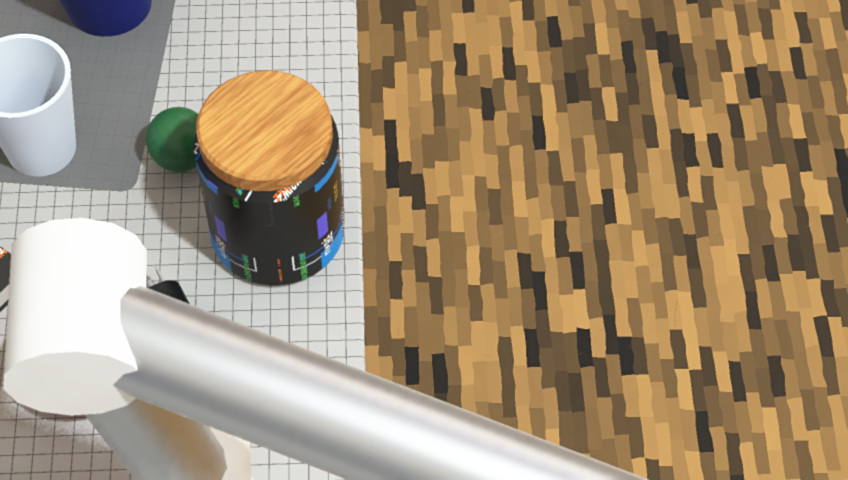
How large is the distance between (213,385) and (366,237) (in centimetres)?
135.2

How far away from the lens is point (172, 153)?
1.11 meters

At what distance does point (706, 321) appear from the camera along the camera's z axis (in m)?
2.03

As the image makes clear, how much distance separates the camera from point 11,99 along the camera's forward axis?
1135 mm

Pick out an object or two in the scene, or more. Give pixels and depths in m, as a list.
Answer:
- jar (270, 177): 0.996 m
- cup (28, 89): 1.136 m

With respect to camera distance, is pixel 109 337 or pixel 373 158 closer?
pixel 109 337

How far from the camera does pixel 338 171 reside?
1.04m

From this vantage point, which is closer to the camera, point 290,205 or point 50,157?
point 290,205

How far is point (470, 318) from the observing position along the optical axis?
2030mm

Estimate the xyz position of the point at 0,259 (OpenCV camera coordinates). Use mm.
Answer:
(-266, 12, 1086)

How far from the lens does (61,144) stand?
44.08 inches

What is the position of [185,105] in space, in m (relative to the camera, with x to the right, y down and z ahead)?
(-0.161, -0.091, 1.172)

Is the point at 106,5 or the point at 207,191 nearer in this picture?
the point at 207,191

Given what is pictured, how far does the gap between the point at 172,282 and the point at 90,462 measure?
119mm

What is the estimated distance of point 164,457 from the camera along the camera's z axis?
33.27 inches

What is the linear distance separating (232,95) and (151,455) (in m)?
0.27

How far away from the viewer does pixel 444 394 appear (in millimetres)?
1978

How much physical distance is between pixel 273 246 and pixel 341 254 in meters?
0.07
